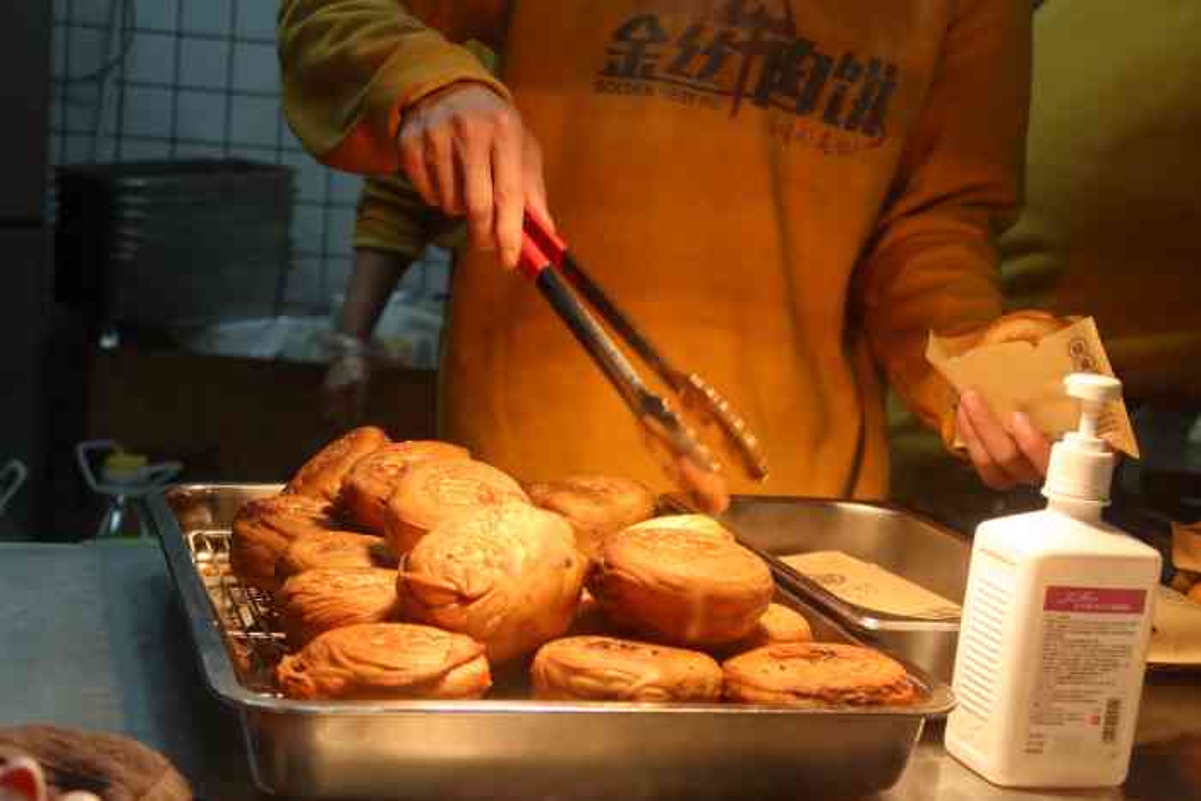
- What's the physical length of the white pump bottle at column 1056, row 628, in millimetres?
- Roughly 206 mm at its longest.
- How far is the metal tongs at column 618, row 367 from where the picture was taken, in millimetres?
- Depth: 1470 mm.
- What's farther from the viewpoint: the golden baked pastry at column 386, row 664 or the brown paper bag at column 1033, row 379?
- The brown paper bag, by depth.
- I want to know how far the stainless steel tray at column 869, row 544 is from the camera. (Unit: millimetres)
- I'd say 1676 mm.
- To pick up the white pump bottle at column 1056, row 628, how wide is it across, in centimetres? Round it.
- Probably around 9 cm.
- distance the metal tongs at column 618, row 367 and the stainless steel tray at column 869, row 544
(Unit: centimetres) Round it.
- About 28 cm.
